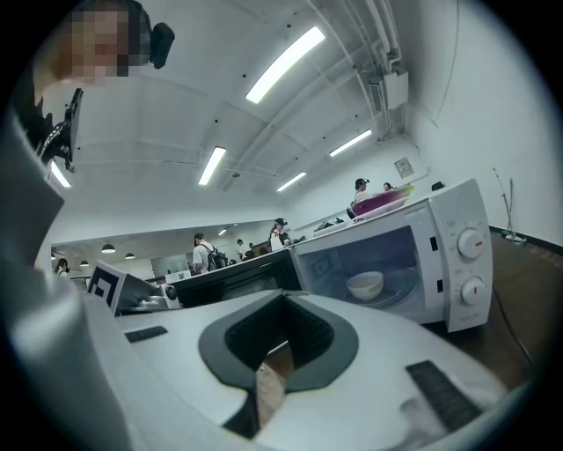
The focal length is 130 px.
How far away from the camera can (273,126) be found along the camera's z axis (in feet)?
8.666

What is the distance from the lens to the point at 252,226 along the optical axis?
17.380 ft

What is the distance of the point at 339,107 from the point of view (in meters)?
2.333

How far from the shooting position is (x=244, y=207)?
4761 mm

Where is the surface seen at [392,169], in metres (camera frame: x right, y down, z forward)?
(3.342, -1.711, 3.201)

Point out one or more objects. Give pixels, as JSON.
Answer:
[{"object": "bowl", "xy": [365, 285]}]

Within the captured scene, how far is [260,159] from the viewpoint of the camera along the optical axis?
3.683 m

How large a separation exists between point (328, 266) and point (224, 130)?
3388mm

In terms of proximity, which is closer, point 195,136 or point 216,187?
point 195,136

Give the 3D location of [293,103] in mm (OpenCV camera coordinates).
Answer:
(202, -2445, 2104)

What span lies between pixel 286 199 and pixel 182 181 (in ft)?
12.912

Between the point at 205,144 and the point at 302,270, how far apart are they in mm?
3625

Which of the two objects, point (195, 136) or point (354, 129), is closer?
point (195, 136)

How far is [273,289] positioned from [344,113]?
396.1 cm

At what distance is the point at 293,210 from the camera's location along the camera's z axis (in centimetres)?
544.1

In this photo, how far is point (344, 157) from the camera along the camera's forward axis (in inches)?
161.47

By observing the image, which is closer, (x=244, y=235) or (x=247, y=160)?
(x=247, y=160)

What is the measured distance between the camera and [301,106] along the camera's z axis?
7.190ft
